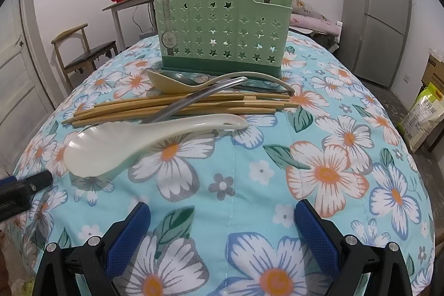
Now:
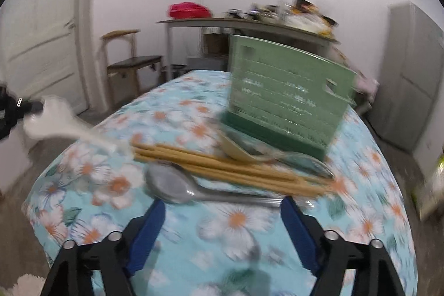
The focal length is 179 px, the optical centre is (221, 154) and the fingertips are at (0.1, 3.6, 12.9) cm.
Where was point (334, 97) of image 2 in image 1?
[269, 6]
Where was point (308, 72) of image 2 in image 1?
out of view
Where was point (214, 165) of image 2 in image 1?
[147, 103]
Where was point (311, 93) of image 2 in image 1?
[242, 8]
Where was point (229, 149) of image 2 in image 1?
[163, 85]
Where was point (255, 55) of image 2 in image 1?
out of view
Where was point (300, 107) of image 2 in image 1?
[233, 26]
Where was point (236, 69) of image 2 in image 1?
[160, 12]
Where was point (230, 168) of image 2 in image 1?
[164, 101]
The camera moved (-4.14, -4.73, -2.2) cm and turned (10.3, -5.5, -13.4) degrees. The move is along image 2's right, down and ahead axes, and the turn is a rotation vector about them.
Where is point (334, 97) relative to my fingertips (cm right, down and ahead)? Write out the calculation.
In image 1: (269, 6)
Lens distortion: too large to triangulate
Depth by eye ≈ 18.0 cm
Right of the camera ≈ 14.0 cm
Down from the camera ≈ -7.0 cm
Offset = (right, down, depth) - fingertips = (14.0, -7.0, 18.0) - (0.1, 3.6, 12.9) = (13.9, -10.6, 5.1) cm
If I closed now, would that point be between the fingertips? no
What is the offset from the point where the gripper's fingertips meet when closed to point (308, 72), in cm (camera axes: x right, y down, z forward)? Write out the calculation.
In image 1: out of view, so can't triangulate
Depth by eye ≈ 17.7 cm
Right of the camera ≈ 10.2 cm
Down from the camera ≈ -9.7 cm
Offset = (right, down, depth) - fingertips = (10.2, -9.7, 17.7) - (0.1, 3.6, 12.9) = (10.1, -13.3, 4.8) cm
If I closed now, would that point be between the fingertips? no
